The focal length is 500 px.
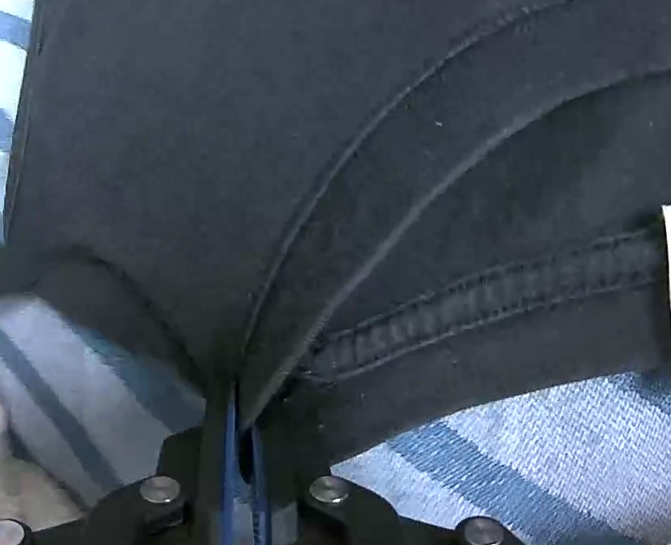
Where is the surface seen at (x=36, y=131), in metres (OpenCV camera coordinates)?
(-0.111, -0.054, 0.159)

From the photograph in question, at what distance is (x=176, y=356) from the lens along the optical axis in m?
0.142

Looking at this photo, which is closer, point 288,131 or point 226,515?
point 226,515

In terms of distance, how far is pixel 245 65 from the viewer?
0.390ft

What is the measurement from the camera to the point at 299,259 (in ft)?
0.384

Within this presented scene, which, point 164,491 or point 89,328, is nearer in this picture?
point 164,491

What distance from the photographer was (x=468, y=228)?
98 mm

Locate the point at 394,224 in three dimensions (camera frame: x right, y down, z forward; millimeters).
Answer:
(13, -10, 104)

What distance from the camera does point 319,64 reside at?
11.0 cm

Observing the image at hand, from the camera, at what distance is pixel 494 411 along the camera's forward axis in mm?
105

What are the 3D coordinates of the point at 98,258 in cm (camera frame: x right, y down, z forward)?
(-7.8, -0.4, 15.3)

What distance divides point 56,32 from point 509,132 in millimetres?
160

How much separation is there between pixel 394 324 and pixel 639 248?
0.054 metres

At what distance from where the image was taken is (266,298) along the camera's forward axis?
4.83 inches

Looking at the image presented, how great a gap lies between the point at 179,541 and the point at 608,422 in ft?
0.296

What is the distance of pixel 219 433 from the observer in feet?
0.329

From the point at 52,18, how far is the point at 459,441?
0.636 feet

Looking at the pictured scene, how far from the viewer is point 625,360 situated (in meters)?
0.087

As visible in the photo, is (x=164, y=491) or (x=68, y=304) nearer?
(x=164, y=491)
